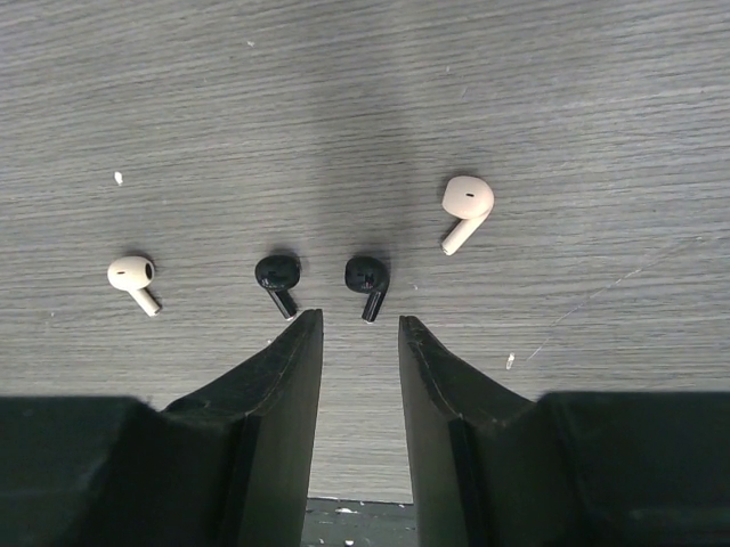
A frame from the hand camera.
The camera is seventeen centimetres above the work surface.
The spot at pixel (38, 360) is zero centimetres above the work surface.
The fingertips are four centimetres off the work surface.
